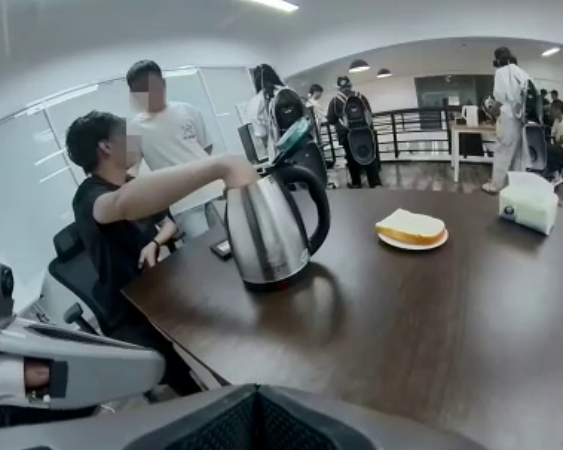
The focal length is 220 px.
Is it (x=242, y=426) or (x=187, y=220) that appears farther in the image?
(x=187, y=220)

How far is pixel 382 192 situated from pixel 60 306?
9.521 feet

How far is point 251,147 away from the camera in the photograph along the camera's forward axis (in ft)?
8.92

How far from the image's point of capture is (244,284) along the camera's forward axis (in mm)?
466

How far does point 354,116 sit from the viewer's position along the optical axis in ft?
9.81

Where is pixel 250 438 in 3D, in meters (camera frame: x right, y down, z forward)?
(-0.013, 0.096, 0.072)

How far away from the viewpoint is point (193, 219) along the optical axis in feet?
4.15

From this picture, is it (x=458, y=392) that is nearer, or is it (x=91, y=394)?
(x=91, y=394)

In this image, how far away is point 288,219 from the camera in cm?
42.2

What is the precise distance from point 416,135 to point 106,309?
4.73 metres

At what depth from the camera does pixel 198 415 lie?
0.184 feet

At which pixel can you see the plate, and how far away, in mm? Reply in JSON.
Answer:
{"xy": [431, 244], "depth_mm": 419}

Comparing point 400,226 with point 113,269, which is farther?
point 113,269

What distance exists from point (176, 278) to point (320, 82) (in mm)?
4664

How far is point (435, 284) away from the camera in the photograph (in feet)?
1.09

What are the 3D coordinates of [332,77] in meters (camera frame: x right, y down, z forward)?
(0.935, -2.728, 3.976)

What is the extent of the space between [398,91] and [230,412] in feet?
15.76

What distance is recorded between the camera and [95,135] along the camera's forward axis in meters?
0.64
